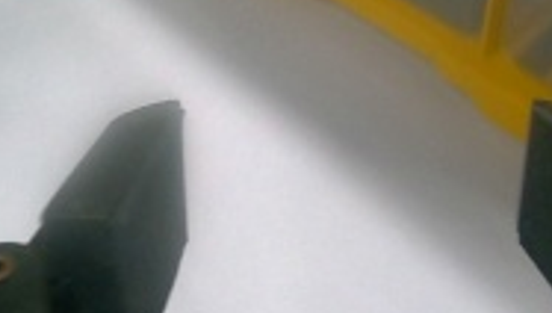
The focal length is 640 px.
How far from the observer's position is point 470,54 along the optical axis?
27.7cm

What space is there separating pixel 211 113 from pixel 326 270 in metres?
0.10

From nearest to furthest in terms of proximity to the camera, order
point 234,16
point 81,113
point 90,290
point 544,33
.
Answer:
point 90,290 < point 544,33 < point 81,113 < point 234,16

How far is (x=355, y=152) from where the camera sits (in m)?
0.29

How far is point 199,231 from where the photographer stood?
0.28 meters

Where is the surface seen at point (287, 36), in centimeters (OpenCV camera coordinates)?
(0.6, -6.3, 33.5)

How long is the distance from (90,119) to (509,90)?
0.20 m

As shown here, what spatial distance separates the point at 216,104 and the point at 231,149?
0.03 m

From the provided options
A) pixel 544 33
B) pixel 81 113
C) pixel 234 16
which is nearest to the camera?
pixel 544 33

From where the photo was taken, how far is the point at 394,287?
0.25m

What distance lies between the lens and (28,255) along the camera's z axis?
0.07 m

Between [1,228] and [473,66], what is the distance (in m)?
0.22

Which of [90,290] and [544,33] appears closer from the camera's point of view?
[90,290]

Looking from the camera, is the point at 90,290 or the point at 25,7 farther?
the point at 25,7

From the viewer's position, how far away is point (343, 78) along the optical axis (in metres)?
0.31

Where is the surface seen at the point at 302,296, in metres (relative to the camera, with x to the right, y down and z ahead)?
(0.011, 0.054, 0.251)

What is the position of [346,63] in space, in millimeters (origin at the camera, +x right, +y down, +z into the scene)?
(36, -47, 319)

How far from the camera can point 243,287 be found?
0.26m

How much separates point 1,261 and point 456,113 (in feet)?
0.82

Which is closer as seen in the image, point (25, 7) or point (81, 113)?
point (81, 113)

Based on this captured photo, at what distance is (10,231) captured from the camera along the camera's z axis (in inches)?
11.25

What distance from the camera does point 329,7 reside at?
34.4 centimetres
